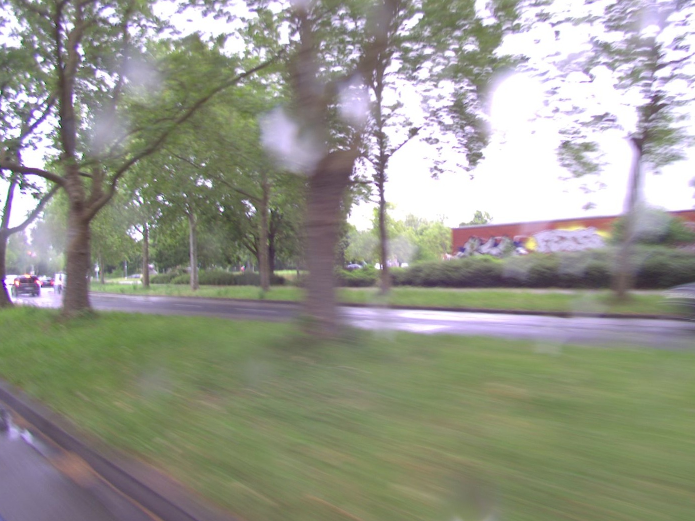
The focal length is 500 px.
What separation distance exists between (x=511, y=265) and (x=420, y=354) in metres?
21.3

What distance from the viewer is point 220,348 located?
10.6 meters

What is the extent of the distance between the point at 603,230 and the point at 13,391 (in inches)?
1171

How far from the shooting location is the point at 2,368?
31.3 ft

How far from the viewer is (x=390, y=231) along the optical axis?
202 ft

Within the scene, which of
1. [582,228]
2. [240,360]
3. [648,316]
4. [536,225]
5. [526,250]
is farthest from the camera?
[536,225]

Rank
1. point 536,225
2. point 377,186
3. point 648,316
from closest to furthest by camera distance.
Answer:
point 648,316 < point 377,186 < point 536,225

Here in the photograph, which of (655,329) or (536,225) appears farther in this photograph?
(536,225)

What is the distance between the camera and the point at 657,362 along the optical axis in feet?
19.2

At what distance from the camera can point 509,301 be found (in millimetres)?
20989

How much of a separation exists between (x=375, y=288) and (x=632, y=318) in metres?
20.5

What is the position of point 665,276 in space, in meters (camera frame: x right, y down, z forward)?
(13.66, 0.66, 20.36)

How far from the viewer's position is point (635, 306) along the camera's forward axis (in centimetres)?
1551

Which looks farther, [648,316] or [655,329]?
[648,316]

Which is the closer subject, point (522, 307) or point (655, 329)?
point (655, 329)

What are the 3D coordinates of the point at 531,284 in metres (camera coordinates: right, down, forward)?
(9.58, 1.20, 25.12)

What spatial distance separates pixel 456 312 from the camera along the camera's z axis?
18520 millimetres

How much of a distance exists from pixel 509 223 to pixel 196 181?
22959mm

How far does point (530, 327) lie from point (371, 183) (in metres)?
14.7

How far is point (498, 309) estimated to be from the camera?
63.1 feet

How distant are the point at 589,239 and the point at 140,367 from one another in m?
27.7

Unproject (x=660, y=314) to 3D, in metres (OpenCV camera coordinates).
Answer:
(9.70, 1.61, 14.67)

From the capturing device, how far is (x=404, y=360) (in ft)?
24.5
